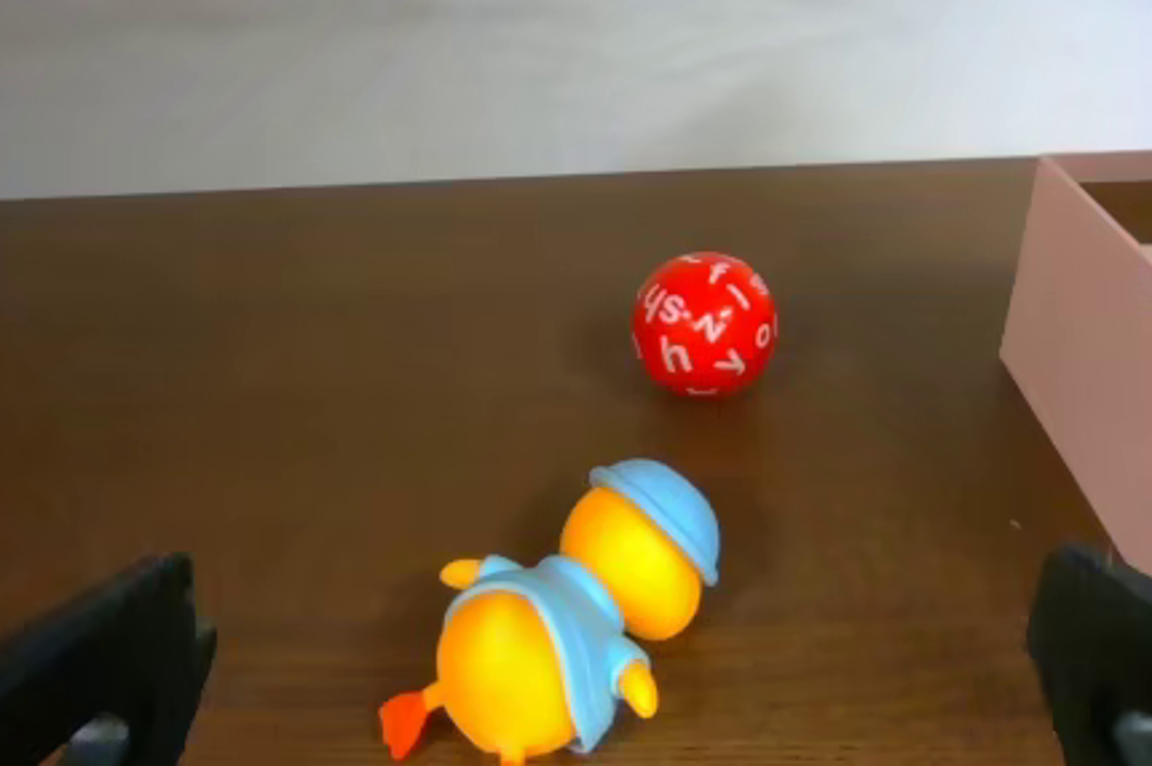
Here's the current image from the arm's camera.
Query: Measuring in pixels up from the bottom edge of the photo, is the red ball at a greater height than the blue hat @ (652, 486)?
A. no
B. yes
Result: B
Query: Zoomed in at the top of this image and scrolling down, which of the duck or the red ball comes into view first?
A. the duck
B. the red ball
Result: B
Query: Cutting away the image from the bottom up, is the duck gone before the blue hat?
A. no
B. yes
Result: B
